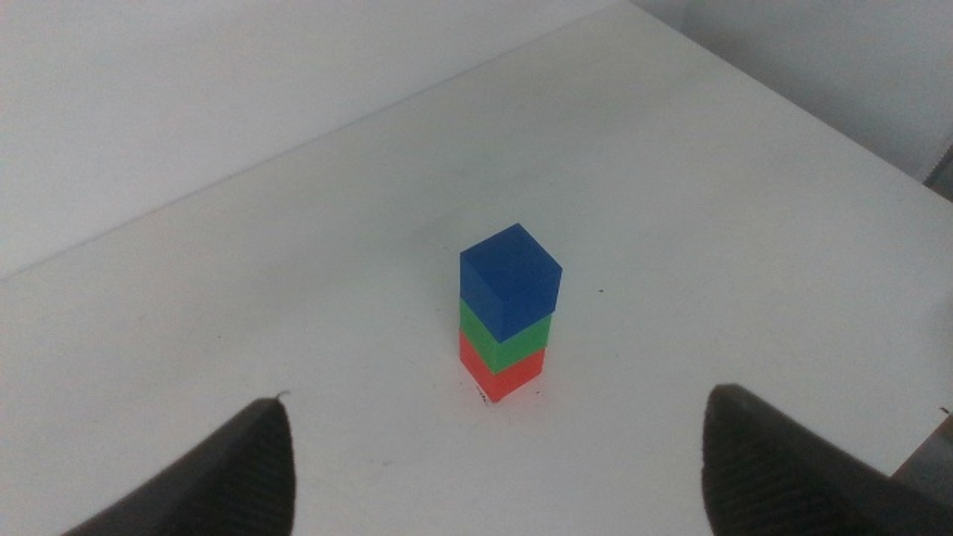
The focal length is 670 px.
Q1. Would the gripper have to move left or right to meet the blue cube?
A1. It's right for the blue cube.

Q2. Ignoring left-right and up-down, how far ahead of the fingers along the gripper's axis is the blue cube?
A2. About 31cm, forward only.

